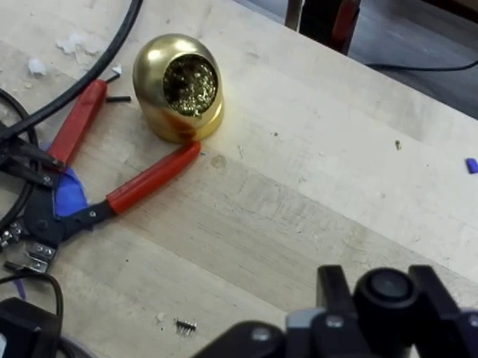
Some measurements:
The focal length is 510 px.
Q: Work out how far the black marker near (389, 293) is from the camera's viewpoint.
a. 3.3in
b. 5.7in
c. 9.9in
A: b
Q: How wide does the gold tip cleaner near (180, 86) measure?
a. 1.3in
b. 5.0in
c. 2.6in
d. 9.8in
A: c
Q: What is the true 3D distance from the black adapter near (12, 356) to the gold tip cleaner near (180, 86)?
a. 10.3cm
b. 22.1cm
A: b
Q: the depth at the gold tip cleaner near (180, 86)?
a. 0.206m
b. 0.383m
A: b
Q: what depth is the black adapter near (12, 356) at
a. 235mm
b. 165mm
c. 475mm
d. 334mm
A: d
